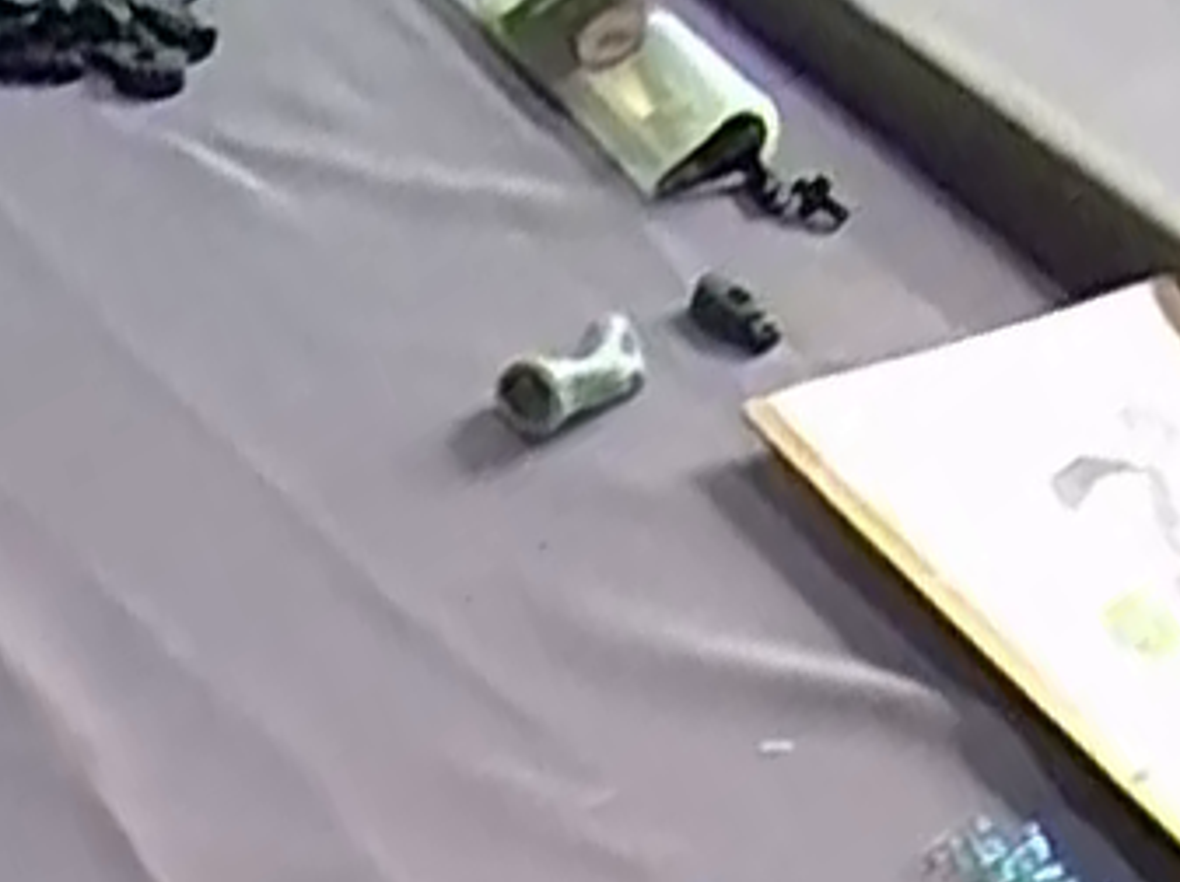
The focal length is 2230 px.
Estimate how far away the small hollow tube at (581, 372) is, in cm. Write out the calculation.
Edges: (501, 414), (642, 345)
Real span ≈ 4.0 cm
Span in pixels = √((642 - 501)² + (414 - 345)²) = 157 px
Distance from the camera = focal length · real span / span in pixels = 2230 · 4.0 / 157 = 56.8 cm
